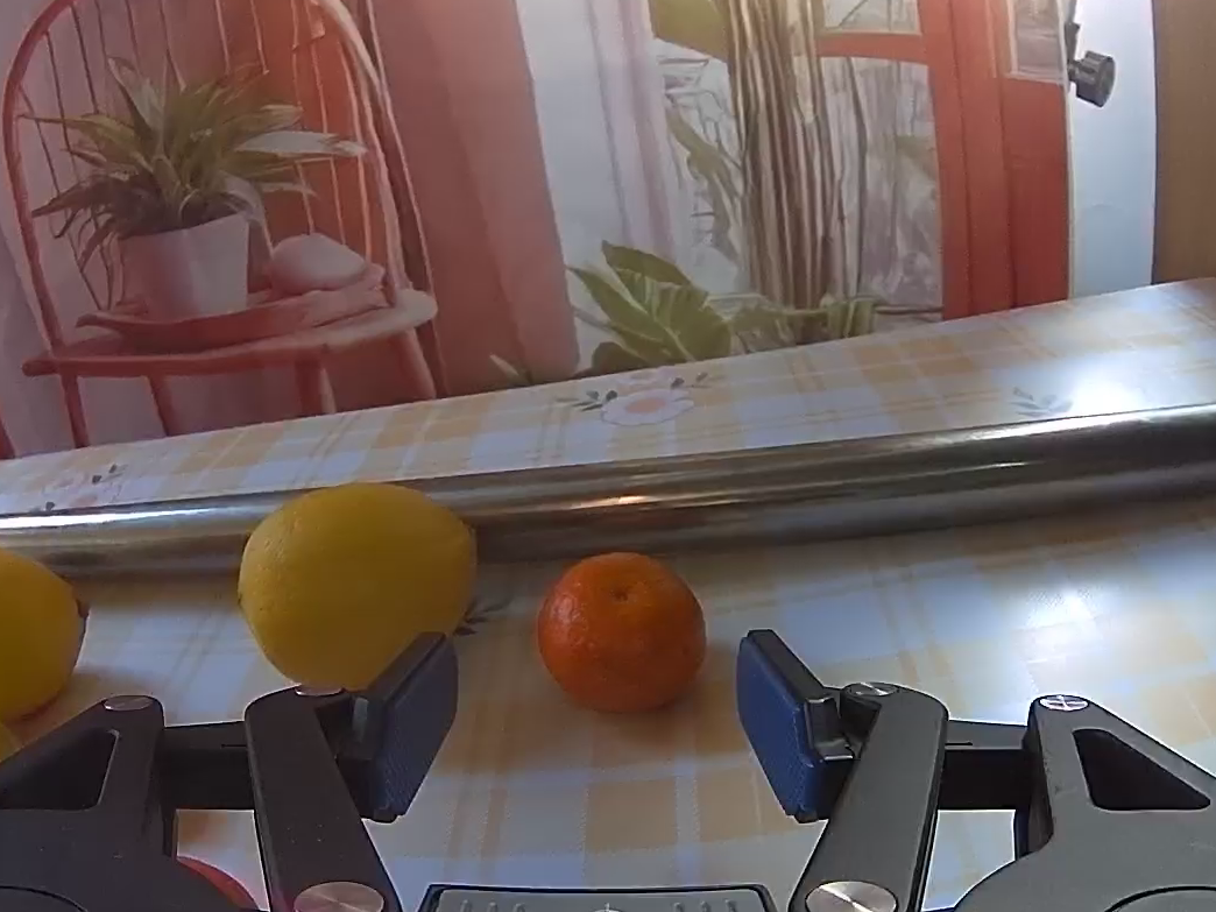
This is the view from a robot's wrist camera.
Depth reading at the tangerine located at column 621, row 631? About 0.192 m.
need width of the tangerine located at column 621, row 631 About 0.040 m.
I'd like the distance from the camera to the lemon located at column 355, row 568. About 0.203 m.
